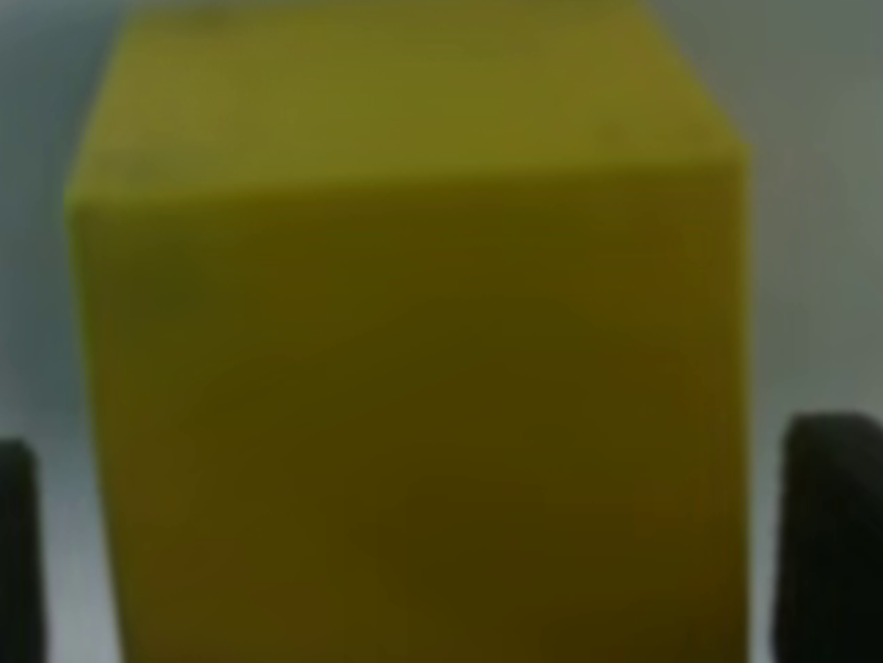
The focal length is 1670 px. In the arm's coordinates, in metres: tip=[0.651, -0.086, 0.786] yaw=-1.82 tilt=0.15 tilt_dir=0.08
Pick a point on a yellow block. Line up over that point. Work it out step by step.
Yellow block: at (408, 320)
Spot straight below the gripper: (367, 518)
Error right in the picture ≈ 0.002 m
Error up in the picture ≈ 0.022 m
Picture right, in the arm's axes = (cos(yaw), sin(yaw)) = (cos(-1.82), sin(-1.82)) = (-0.247, -0.969)
Picture up, in the arm's axes = (-sin(yaw), cos(yaw)) = (0.969, -0.247)
Move = error right × picture right + error up × picture up = 0.002 × (-0.247, -0.969) + 0.022 × (0.969, -0.247) = (0.021, -0.007) m
New position = tip + move = (0.651, -0.086) + (0.021, -0.007) = (0.672, -0.093) m
Distance to move = √(0.021² + (-0.007)²) = 0.022 m
Lined up before the move (within 0.02 m)? 0.022 ≥ 0.02, so no
